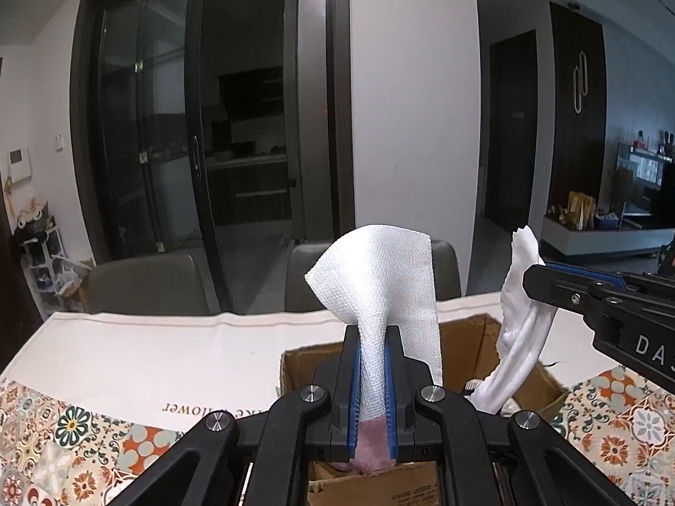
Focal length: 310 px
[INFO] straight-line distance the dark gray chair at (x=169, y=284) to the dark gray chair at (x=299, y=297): 31 cm
